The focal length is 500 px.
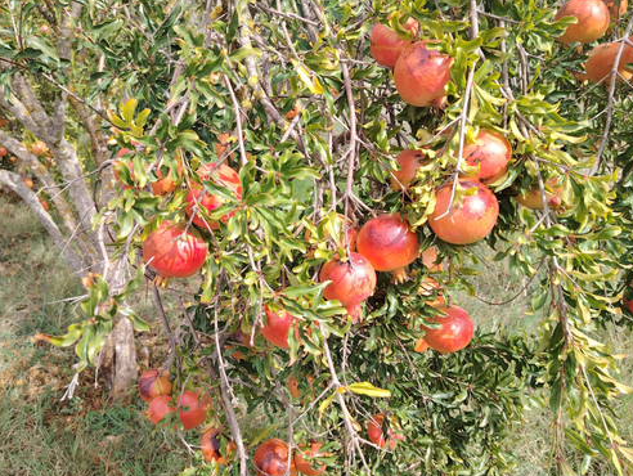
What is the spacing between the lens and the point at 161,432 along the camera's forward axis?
10.1ft

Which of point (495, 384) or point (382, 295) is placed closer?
point (382, 295)

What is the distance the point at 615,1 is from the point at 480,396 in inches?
46.7

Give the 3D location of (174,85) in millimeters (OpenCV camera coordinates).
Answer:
(-242, -259, 839)

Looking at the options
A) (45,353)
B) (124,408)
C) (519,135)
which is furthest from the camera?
(45,353)

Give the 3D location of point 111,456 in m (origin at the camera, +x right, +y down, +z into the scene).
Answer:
(-1.20, 1.27, 2.89)

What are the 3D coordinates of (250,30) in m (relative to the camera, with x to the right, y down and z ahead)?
(-0.13, -0.41, 0.98)

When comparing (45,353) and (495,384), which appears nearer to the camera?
(495,384)

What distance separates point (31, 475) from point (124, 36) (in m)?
2.37

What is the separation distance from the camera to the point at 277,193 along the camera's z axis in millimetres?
820

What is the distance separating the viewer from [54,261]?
5.10 meters

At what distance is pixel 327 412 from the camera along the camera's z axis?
1.22 m

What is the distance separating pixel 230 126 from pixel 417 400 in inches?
38.8

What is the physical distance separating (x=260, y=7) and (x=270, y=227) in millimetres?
617

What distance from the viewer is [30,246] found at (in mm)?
5393

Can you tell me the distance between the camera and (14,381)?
339cm

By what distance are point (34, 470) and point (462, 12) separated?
10.1ft

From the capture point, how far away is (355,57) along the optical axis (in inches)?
47.1

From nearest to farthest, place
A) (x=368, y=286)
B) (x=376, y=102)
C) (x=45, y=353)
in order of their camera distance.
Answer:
(x=368, y=286), (x=376, y=102), (x=45, y=353)

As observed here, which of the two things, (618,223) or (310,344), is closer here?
(310,344)

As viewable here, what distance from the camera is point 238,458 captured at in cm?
125

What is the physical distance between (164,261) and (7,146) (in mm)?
2374

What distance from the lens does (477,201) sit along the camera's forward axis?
0.80 metres
